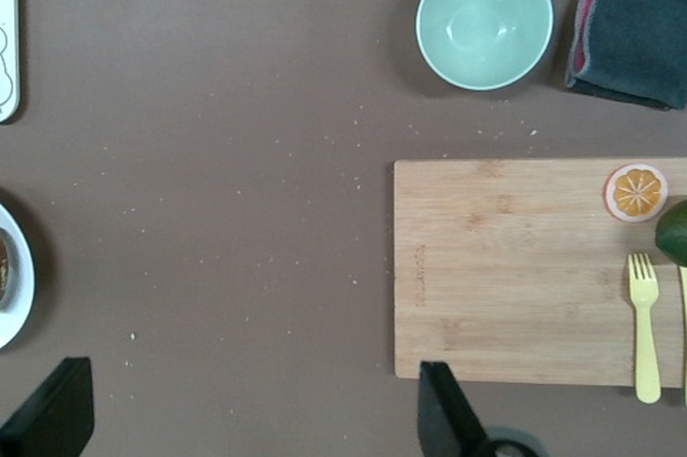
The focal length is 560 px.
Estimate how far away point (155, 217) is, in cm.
63.2
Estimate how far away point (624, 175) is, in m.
0.536
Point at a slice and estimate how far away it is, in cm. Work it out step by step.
Pixel: (636, 188)
Edge pixels: (604, 192), (667, 192)
Size in the image = 667 - 604 = 63 px
Actual size ≈ 5.8 cm
Depth = focal length * actual size / size in the image = 560 * 5.8 / 63 = 51.6 cm
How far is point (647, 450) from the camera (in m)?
0.588
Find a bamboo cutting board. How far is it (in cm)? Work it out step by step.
Pixel: (509, 248)
Edge pixels: (568, 159), (568, 383)
Size in the image = 383 - 159 = 224 px
Actual size ≈ 23.6 cm
Depth = focal length * actual size / size in the image = 560 * 23.6 / 224 = 59.0 cm
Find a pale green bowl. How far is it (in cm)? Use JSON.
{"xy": [484, 20], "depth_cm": 53.5}
